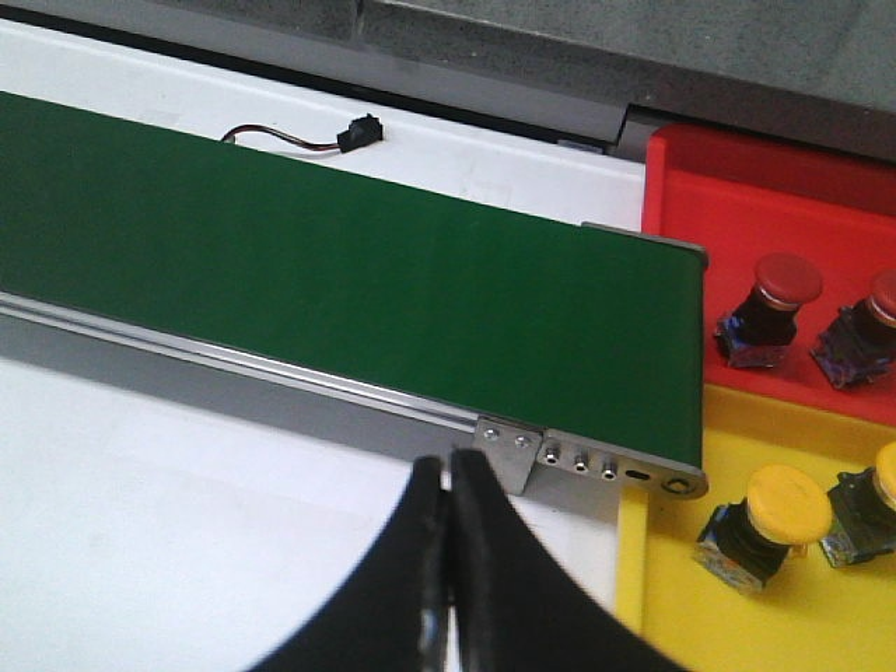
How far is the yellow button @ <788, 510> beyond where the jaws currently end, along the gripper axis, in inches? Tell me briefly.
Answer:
Roughly 6.5 inches.
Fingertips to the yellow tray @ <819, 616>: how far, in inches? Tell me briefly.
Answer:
My estimate: 13.0 inches.
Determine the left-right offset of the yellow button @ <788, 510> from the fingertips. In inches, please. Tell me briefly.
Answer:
5.9 inches to the right or so.
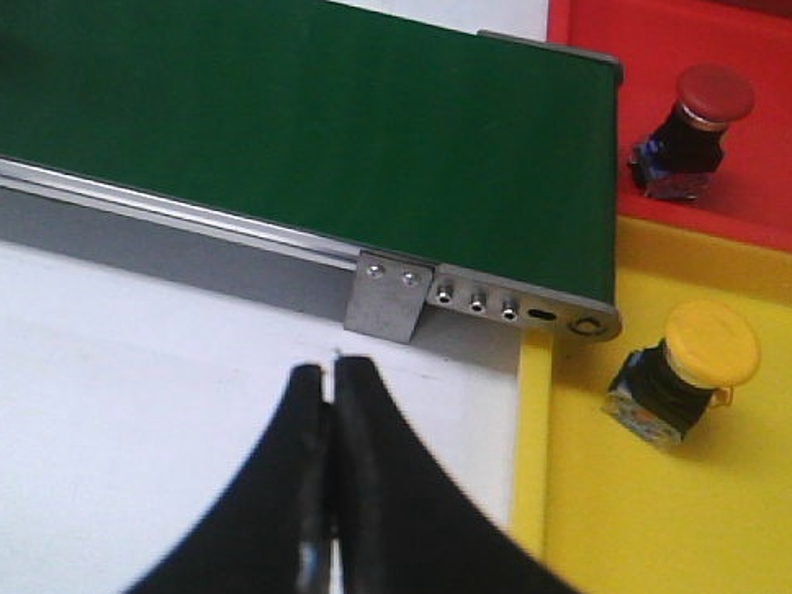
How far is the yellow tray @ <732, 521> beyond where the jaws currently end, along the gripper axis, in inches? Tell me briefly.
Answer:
Roughly 7.4 inches.
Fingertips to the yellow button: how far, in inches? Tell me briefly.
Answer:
My estimate: 10.0 inches.
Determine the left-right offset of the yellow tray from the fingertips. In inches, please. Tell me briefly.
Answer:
6.8 inches to the right or so.
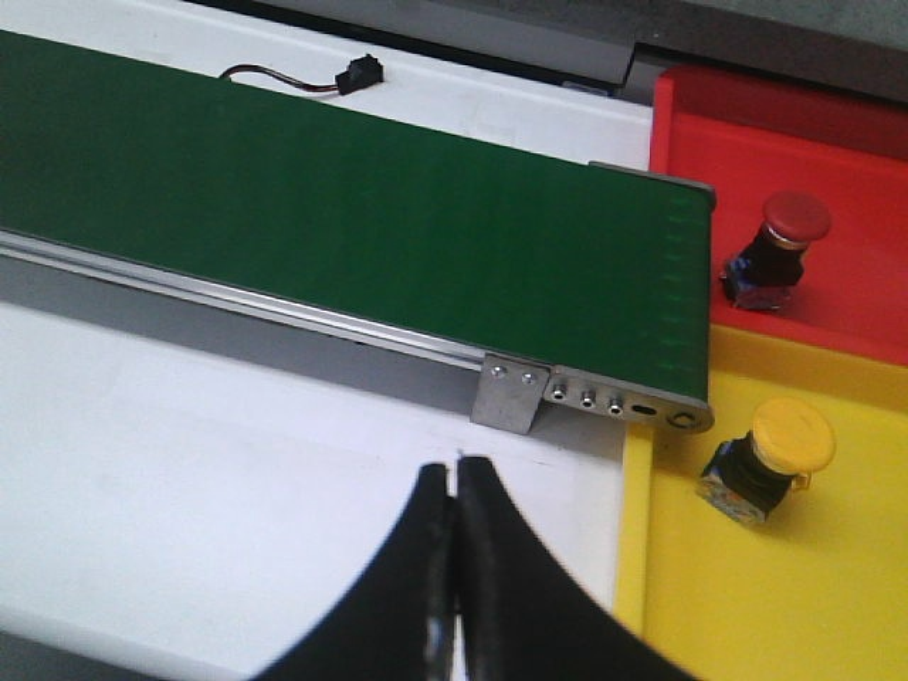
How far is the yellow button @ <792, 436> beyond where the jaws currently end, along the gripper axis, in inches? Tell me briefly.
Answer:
Roughly 7.2 inches.
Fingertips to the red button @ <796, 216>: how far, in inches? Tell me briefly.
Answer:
My estimate: 14.0 inches.
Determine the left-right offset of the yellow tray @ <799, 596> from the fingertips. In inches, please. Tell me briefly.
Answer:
6.7 inches to the right or so.
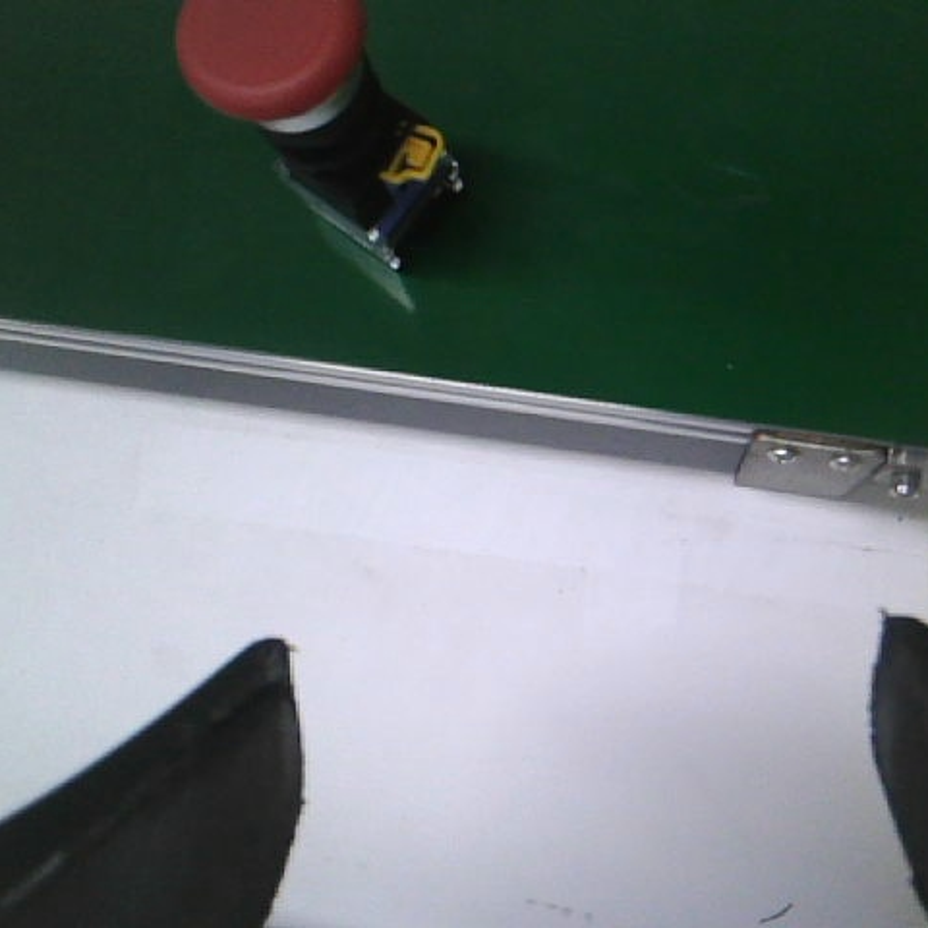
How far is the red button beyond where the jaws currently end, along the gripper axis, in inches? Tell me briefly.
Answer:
Roughly 3.8 inches.
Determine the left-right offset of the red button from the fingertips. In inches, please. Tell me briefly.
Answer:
2.5 inches to the left or so.
